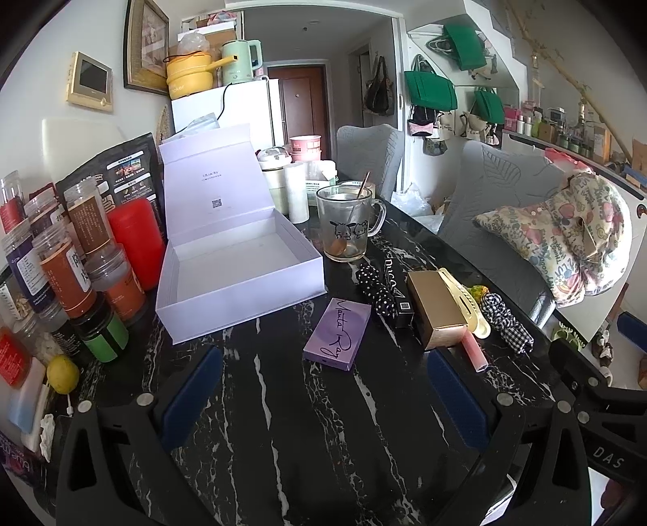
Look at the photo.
In the comparison between the purple box near (x=333, y=344) and the red canister near (x=133, y=223), the closer to the camera is the purple box.
Between the gold box near (x=439, y=320) and the white box near (x=237, y=264), the one closer to the camera is the gold box.
Side to side, the width of the purple box near (x=333, y=344) is about 5 cm.
In the real scene, the gold box near (x=439, y=320) and the white box near (x=237, y=264) are separated by 33 cm, point to point.
